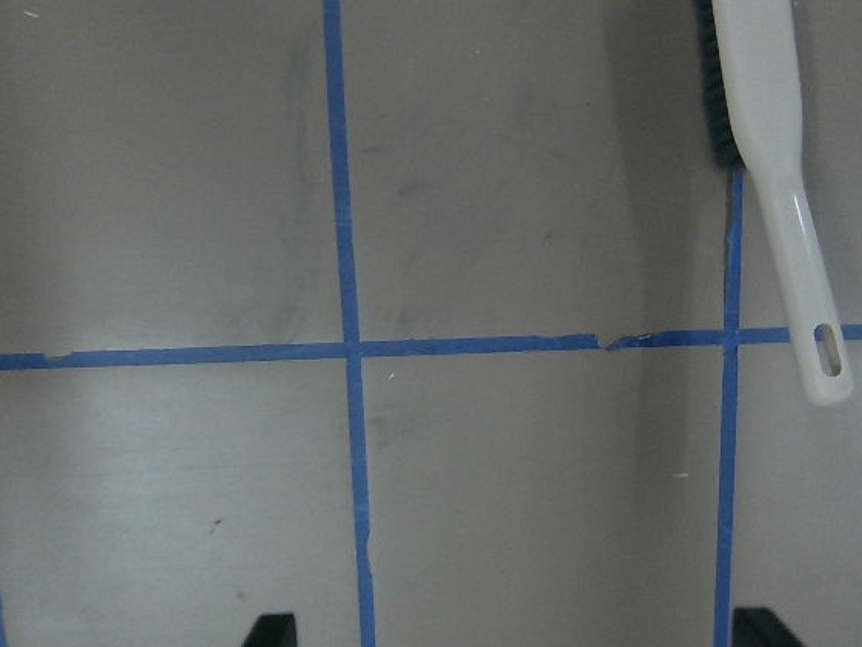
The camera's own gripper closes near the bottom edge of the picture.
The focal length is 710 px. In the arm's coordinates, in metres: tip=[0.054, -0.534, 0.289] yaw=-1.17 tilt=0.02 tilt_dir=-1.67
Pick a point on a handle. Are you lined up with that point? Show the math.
Handle: pixel (815, 331)
Where the gripper would land: (470, 413)
Error right in the picture: about 0.181 m
Error up in the picture: about 0.054 m
Picture right, in the arm's axes = (cos(yaw), sin(yaw)) = (cos(-1.17), sin(-1.17)) = (0.390, -0.921)
Picture up, in the arm's axes = (-sin(yaw), cos(yaw)) = (0.921, 0.390)
Move = error right * picture right + error up * picture up = 0.181 * (0.390, -0.921) + 0.054 * (0.921, 0.390) = (0.120, -0.146) m
New position = tip + move = (0.054, -0.534) + (0.120, -0.146) = (0.174, -0.680) m
Distance to move = sqrt(0.120^2 + (-0.146)^2) = 0.189 m
Lined up (within 0.02 m)? 0.189 >= 0.02, so no
